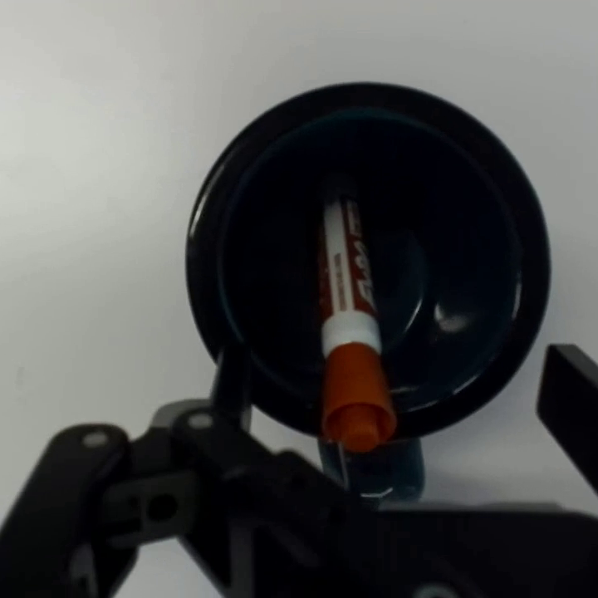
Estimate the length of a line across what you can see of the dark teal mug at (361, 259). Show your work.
True size ≈ 10.2 cm
Edges: (186, 249), (549, 270)
Size in pixels = √((549 - 186)² + (270 - 249)²) = 364 px
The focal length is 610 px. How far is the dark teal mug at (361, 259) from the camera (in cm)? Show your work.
Distance from the camera = focal length · true size / size in pixels = 610 · 10.2 / 364 = 17.1 cm
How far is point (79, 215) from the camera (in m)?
0.251
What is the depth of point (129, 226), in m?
0.253
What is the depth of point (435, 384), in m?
0.177
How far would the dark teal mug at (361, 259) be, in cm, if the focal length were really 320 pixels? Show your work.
Distance from the camera = focal length · true size / size in pixels = 320 · 10.2 / 364 = 9.0 cm
